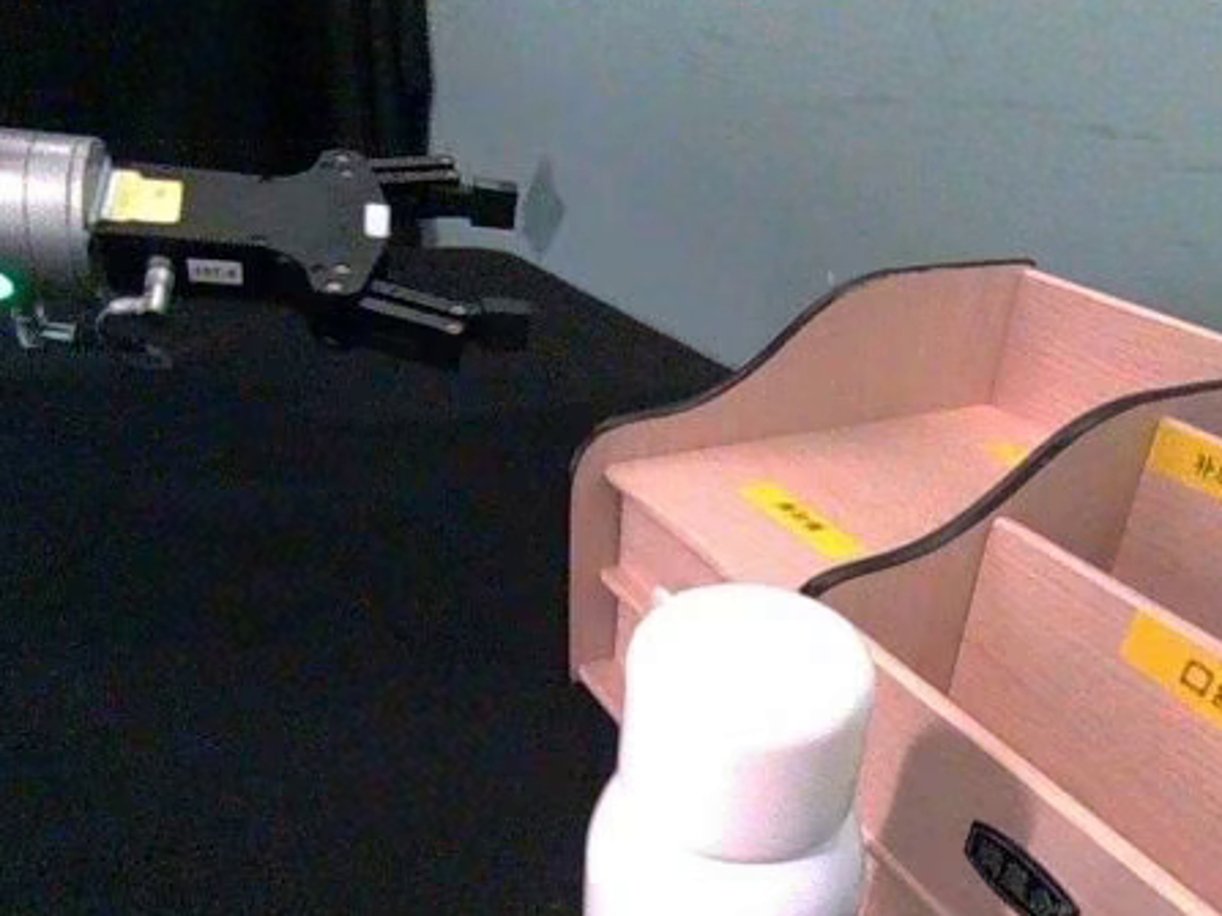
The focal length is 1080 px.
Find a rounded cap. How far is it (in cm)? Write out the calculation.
Position in the image: (747, 676)
Opposite edges: (735, 860), (757, 587)
Size in pixels = √((757 − 735)² + (860 − 587)²) = 274 px
Real size ≈ 3.9 cm
Distance from the camera = focal length × real size / size in pixels = 1080 × 3.9 / 274 = 15.4 cm
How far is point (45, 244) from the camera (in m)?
0.355
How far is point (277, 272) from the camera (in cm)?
37.8
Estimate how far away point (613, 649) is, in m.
0.381
